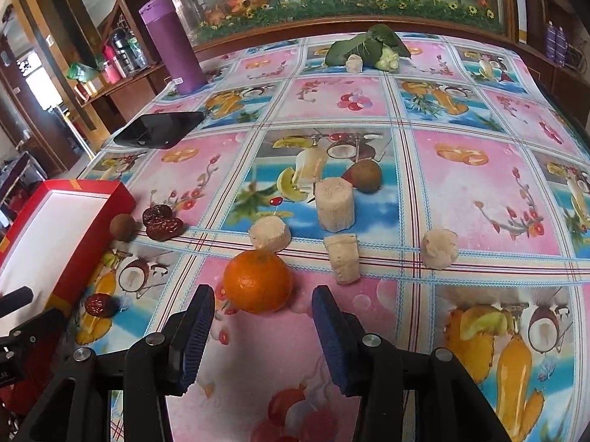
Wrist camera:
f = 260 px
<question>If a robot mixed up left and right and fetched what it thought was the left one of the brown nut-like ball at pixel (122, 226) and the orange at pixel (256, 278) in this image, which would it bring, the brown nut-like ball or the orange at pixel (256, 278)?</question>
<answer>the orange</answer>
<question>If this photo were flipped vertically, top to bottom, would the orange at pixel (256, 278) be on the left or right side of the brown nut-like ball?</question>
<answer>right</answer>
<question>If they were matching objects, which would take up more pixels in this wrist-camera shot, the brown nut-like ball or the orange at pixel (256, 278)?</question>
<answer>the orange</answer>
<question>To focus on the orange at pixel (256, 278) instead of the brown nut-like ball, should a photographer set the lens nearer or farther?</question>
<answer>nearer</answer>
